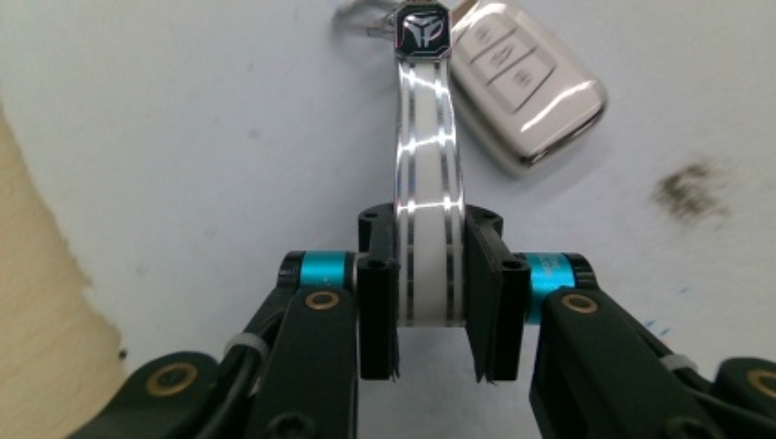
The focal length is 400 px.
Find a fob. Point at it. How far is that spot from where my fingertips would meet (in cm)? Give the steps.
Where the fingertips would meet: pixel (422, 245), depth ≈ 11.4 cm
Fob: pixel (529, 97), depth ≈ 13.0 cm
Ahead = object depth − fingertip depth = 13.0 − 11.4 = 1.6 cm
Right of the fingertips ≈ 3.7 cm
Down from the fingertips ≈ -4.7 cm
Distance = √(ahead² + right² + down²) = √(1.6² + 3.7² + (-4.7)²) = 6.2 cm
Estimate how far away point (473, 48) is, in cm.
13.6
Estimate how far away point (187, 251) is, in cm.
14.0
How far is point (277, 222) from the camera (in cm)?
14.1
